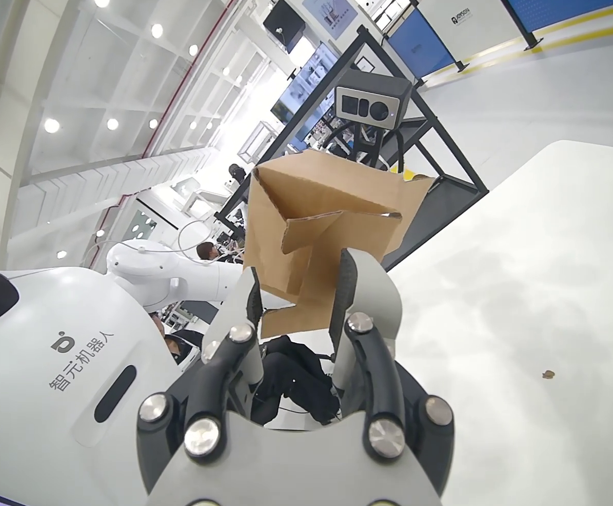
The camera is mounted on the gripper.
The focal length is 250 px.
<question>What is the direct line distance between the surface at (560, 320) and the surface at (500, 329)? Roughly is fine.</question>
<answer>Close to 3 inches.</answer>
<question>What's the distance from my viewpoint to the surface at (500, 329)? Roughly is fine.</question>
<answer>The surface at (500, 329) sits about 15 inches away.</answer>
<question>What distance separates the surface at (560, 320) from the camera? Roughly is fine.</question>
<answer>Estimated at 13 inches.</answer>
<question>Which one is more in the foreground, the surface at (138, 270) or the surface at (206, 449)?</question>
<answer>That would be the surface at (206, 449).</answer>
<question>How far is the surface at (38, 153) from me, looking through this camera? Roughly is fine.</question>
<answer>Looks like 122 inches.</answer>
